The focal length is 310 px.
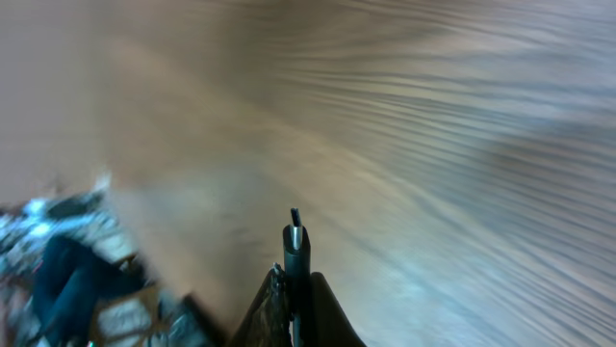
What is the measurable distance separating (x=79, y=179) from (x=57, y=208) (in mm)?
2840

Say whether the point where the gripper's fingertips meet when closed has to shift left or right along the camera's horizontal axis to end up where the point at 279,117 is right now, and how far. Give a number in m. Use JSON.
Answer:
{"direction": "left", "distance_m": 0.028}

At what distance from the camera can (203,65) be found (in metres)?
0.422

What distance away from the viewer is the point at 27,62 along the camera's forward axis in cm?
56.8

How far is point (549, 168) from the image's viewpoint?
0.653ft

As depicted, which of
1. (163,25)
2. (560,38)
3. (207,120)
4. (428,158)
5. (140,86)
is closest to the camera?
(560,38)

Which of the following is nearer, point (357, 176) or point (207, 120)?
point (357, 176)

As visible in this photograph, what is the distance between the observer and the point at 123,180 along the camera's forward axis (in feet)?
2.200

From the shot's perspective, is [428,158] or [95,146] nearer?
[428,158]

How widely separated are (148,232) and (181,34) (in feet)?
1.293

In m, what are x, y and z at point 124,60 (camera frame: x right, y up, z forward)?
(-0.340, 0.210, 0.582)

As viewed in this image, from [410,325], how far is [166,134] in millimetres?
453

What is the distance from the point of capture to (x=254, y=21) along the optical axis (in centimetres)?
34.8

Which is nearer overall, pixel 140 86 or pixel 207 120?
pixel 207 120

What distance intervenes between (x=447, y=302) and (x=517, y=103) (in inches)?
6.39

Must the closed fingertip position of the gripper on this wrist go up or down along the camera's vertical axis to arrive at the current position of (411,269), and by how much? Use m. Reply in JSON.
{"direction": "down", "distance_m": 0.050}

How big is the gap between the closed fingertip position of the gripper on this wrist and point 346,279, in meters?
0.240

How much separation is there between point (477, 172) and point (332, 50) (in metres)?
0.164

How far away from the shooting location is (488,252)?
0.230 meters

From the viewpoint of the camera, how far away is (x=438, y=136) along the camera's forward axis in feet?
0.788

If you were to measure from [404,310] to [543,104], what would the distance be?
0.198m

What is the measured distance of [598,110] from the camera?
181mm

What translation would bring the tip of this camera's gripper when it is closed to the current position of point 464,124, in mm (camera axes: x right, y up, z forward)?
(117, 69, 133)

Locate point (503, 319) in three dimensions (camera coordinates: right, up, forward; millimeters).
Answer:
(147, -109, 230)

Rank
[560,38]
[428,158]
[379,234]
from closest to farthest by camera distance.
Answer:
[560,38] → [428,158] → [379,234]

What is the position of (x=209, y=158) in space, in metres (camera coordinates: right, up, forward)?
(-0.138, 0.019, 0.447)

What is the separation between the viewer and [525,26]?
19.6 cm
